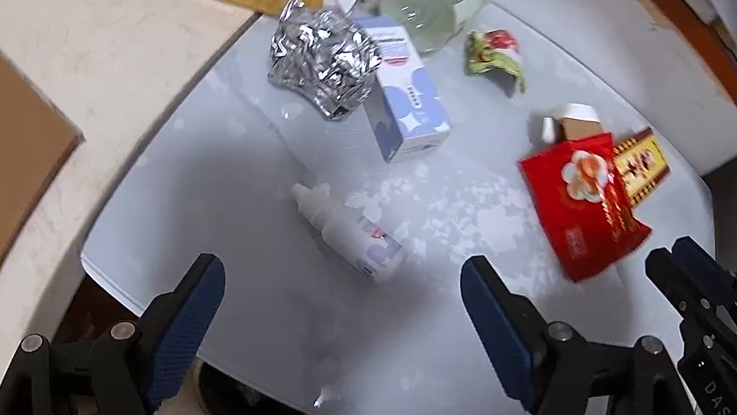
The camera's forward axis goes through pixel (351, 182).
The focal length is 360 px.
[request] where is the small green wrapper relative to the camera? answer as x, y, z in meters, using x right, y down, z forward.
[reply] 0.118, -0.086, 0.256
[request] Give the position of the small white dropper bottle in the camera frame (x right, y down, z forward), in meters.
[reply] 0.004, 0.038, 0.181
